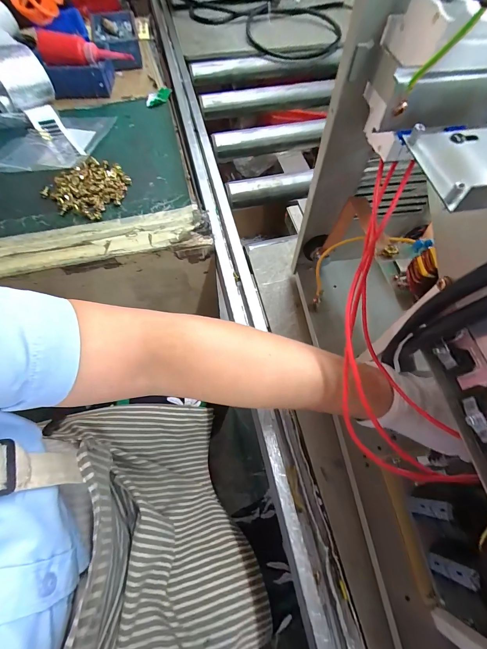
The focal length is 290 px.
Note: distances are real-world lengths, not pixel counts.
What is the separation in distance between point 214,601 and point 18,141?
0.785 metres

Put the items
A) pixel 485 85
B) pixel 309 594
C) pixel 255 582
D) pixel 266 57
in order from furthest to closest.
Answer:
pixel 266 57 > pixel 255 582 > pixel 309 594 > pixel 485 85

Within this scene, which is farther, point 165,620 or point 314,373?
point 165,620

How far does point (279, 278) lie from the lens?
0.411 m

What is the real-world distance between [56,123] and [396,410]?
28.44 inches

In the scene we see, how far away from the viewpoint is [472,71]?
0.164 metres

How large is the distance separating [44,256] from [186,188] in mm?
239

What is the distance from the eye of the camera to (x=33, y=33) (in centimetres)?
59.2

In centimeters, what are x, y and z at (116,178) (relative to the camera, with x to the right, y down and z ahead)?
(-20.8, -23.9, 47.0)

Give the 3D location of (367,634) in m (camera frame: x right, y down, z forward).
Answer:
(0.109, 0.272, 0.252)

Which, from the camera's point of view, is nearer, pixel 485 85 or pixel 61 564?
pixel 485 85

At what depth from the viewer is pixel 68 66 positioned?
1.883 ft

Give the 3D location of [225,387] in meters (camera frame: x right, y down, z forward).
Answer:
(-0.014, 0.049, 0.223)

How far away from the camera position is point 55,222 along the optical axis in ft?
1.441

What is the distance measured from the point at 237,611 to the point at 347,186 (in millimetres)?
540

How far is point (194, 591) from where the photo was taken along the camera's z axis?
0.389m

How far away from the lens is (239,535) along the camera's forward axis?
450 millimetres

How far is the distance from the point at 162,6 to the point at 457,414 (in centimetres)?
122.5

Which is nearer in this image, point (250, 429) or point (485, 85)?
point (485, 85)

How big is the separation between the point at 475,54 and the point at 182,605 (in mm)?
601

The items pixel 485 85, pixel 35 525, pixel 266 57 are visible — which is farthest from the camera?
pixel 266 57

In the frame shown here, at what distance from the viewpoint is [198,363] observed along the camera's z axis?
0.215 m

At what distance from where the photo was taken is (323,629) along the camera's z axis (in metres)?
0.246
